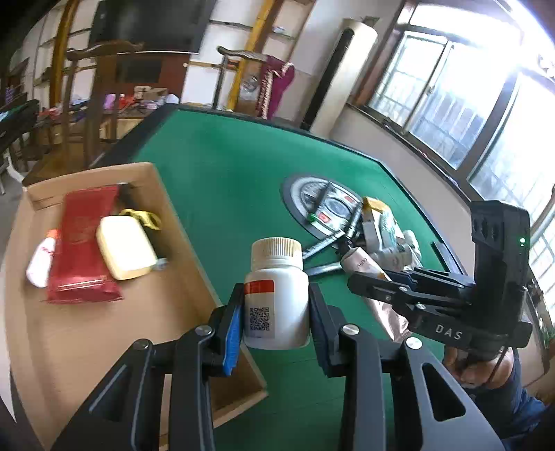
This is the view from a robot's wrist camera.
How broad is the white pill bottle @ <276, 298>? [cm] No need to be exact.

3 centimeters

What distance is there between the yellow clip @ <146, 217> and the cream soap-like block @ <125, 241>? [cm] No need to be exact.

5 centimeters

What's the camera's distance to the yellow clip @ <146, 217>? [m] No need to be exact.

0.21 meters

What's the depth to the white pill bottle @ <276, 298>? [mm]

92 millimeters

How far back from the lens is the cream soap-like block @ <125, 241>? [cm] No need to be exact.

16 centimeters

